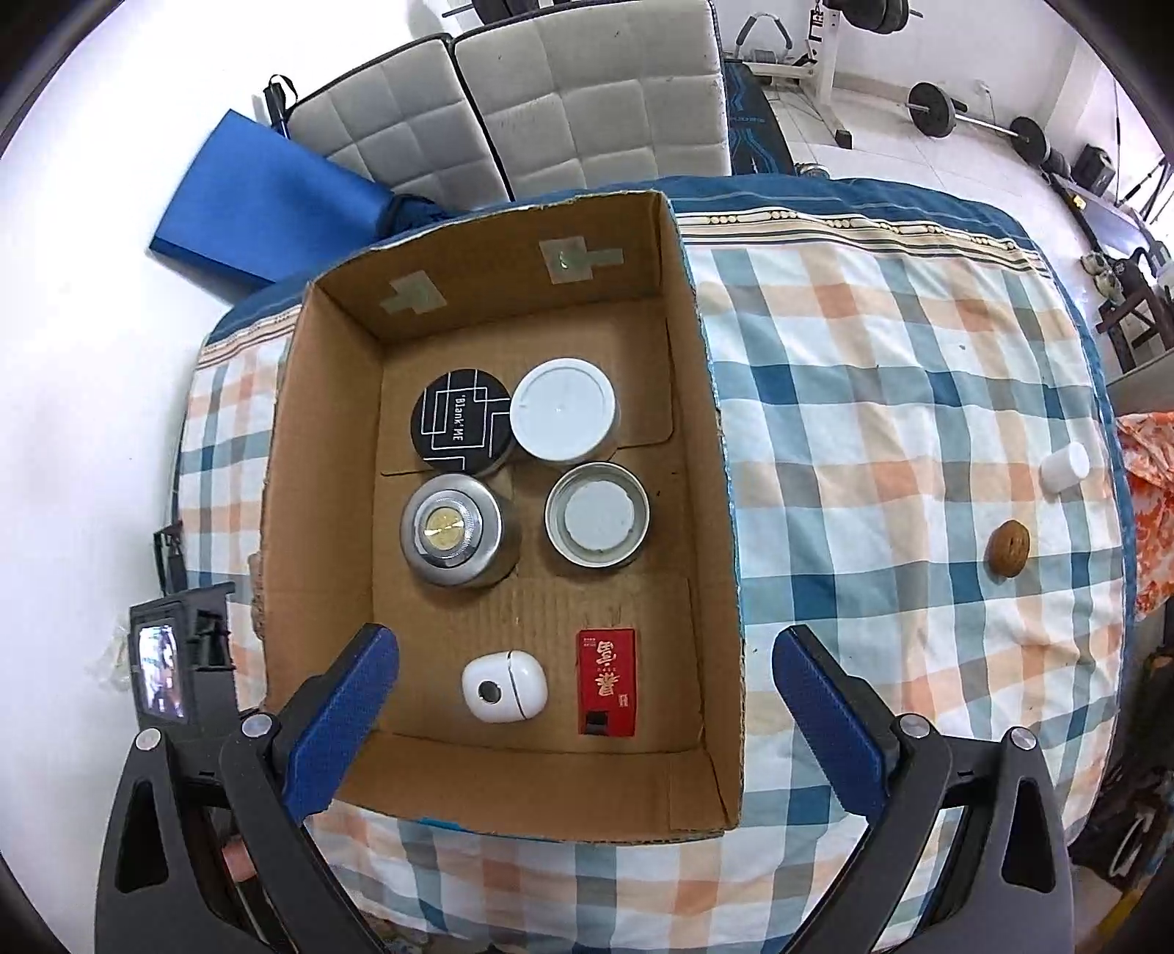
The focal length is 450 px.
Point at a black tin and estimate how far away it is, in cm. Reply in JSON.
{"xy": [464, 430], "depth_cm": 30.0}
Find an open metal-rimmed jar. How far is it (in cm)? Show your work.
Location: (599, 516)
Opposite edges: (596, 462), (596, 569)
Size in pixels = 569 − 462 = 107 px
Real size ≈ 6.6 cm
Depth = focal length × real size ÷ size in pixels = 450 × 6.6 ÷ 107 = 27.8 cm
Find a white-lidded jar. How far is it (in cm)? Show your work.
Location: (563, 420)
Opposite edges: (510, 422), (615, 399)
Size in pixels = √((615 − 510)² + (422 − 399)²) = 107 px
Real size ≈ 6.8 cm
Depth = focal length × real size ÷ size in pixels = 450 × 6.8 ÷ 107 = 28.6 cm
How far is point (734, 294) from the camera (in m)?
0.315
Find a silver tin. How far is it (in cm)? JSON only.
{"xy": [450, 529], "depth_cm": 26.2}
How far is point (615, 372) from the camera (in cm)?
31.9
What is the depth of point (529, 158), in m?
0.617
